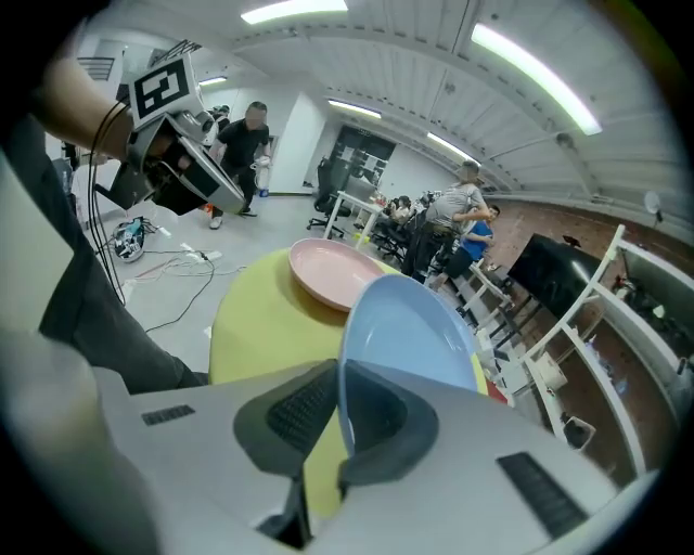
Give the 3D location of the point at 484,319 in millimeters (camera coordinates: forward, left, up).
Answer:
(2122, -2268, -649)

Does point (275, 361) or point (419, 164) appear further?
point (419, 164)

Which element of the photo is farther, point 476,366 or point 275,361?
point 476,366

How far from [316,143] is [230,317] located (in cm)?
504.7

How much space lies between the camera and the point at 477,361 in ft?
1.131

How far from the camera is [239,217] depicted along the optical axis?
199.6 centimetres

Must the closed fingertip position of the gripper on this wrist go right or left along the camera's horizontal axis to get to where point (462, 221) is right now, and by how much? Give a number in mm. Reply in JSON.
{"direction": "right", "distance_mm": 1233}

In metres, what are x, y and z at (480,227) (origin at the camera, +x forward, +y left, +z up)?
(1.811, -1.895, 0.718)

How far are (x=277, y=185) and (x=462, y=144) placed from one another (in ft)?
13.510

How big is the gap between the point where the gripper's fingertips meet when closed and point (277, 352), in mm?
127

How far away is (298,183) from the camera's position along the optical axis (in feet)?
13.201

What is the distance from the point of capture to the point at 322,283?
337 millimetres

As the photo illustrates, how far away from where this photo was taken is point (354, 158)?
4464 mm

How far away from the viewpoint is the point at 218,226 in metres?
1.589

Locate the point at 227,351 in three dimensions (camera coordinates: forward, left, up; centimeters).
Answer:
(16.7, 14.3, -9.0)

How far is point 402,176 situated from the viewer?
4260 millimetres

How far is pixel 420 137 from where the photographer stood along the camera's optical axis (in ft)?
9.933

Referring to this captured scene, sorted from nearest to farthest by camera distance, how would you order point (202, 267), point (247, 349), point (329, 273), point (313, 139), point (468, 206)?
point (247, 349), point (329, 273), point (202, 267), point (468, 206), point (313, 139)

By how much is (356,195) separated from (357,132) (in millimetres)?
3989

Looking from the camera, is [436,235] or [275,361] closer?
[275,361]

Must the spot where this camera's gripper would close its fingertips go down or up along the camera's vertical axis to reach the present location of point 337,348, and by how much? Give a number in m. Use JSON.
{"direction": "down", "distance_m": 0.053}

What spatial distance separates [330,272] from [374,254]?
2.582 m

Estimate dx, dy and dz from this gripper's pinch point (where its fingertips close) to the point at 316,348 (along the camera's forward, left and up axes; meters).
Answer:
(0.116, 0.032, -0.047)

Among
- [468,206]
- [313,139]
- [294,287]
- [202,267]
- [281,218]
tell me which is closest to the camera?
[294,287]

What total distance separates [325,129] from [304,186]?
1.847m

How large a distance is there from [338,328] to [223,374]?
7.00 inches

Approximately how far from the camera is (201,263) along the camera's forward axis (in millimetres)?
1106
